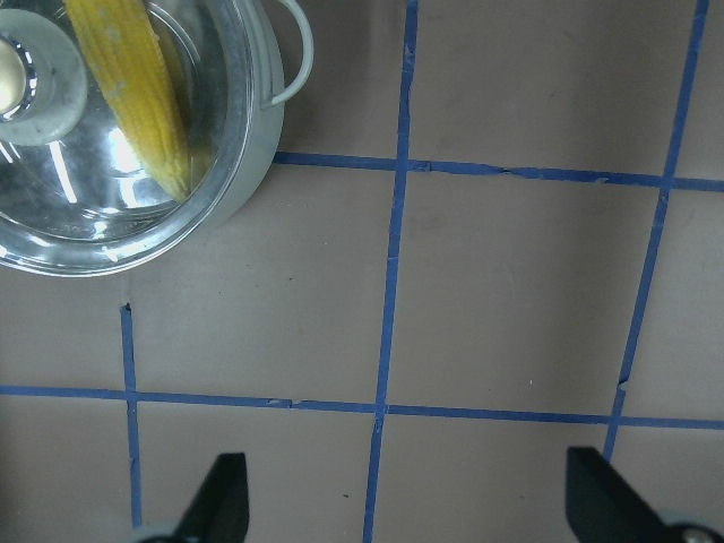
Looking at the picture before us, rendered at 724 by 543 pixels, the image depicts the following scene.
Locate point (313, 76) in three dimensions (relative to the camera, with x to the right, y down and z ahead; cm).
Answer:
(-4.6, -16.1, 43.8)

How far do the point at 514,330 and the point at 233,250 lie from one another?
274 mm

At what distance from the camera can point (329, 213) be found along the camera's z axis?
468 mm

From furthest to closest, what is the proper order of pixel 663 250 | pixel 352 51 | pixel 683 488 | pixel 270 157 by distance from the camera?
1. pixel 683 488
2. pixel 663 250
3. pixel 352 51
4. pixel 270 157

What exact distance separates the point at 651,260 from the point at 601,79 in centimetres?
17.1

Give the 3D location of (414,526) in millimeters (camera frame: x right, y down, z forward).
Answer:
(49, 276, 557)

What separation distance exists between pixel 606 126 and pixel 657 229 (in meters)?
0.11

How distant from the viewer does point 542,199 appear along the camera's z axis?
46.7 cm

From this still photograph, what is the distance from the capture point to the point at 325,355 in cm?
50.4

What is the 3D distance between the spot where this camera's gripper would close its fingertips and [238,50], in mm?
262

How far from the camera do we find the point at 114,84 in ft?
1.14

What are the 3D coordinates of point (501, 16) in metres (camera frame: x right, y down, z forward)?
(0.109, -0.206, 0.427)

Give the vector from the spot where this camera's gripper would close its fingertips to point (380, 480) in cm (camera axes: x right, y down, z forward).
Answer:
(0.1, 16.0, 38.2)

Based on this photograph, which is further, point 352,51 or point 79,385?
point 79,385

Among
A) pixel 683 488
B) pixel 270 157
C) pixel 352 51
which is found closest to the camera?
pixel 270 157

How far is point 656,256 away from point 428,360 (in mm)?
233

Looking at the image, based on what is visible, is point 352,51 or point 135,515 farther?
point 135,515

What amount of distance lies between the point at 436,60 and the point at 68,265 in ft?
1.05

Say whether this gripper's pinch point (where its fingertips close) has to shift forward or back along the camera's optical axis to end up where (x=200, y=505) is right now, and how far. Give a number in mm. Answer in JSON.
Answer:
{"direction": "back", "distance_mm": 43}

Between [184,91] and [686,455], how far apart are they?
0.59 meters

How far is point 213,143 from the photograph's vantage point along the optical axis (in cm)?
38.0

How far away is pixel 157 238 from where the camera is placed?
1.113ft

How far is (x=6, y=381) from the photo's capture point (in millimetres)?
508

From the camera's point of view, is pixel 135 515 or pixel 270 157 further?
pixel 135 515

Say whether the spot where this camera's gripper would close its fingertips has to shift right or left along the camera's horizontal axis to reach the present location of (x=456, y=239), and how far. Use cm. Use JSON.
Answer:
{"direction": "right", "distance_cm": 6.9}

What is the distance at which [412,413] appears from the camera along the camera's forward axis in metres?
0.52

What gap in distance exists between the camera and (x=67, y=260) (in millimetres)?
346
